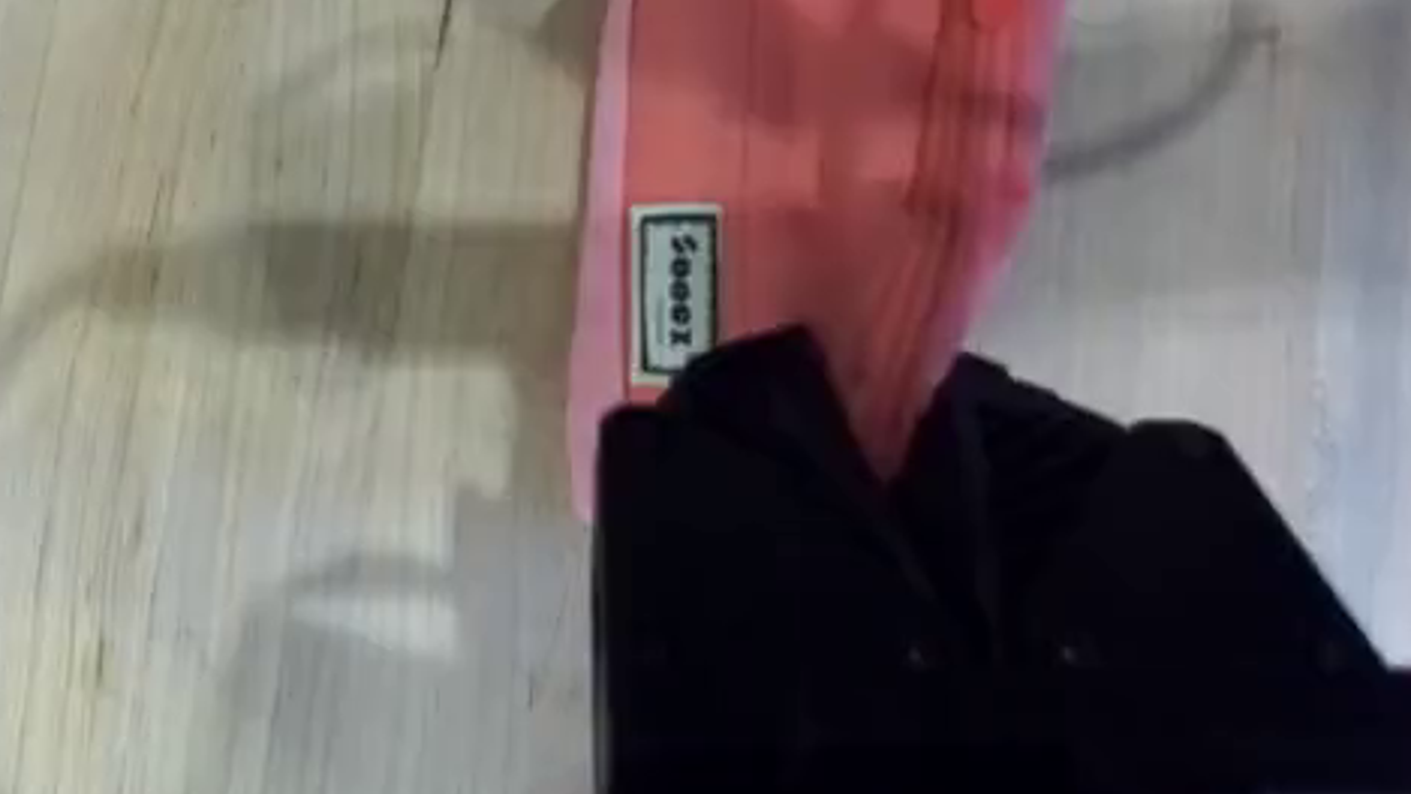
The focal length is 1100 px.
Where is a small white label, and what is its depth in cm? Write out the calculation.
Pixel: (669, 293)
Opposite edges: (633, 294), (717, 294)
Size in pixels = 717 − 633 = 84 px
Actual size ≈ 1.7 cm
Depth = focal length × actual size / size in pixels = 1100 × 1.7 / 84 = 22.3 cm
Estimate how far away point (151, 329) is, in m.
0.257
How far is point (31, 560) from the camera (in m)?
0.250
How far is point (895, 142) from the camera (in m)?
0.196
